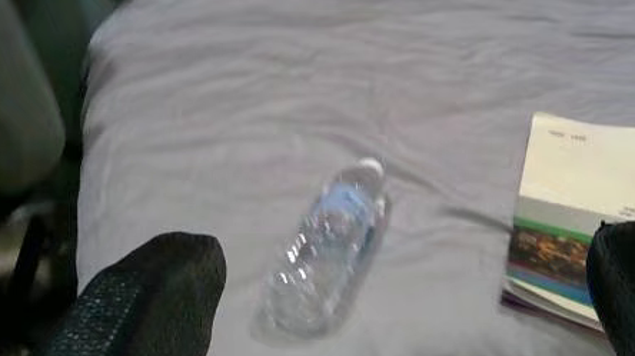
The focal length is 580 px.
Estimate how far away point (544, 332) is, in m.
0.439
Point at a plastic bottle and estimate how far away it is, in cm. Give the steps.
Location: (321, 249)
Edges: (297, 233), (368, 266)
Size in pixels = sqrt((368 - 297)^2 + (266 - 233)^2) = 78 px
True size ≈ 6.9 cm
Distance = focal length * true size / size in pixels = 580 * 6.9 / 78 = 51.3 cm
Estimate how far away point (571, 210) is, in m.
0.536
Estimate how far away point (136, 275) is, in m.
0.077
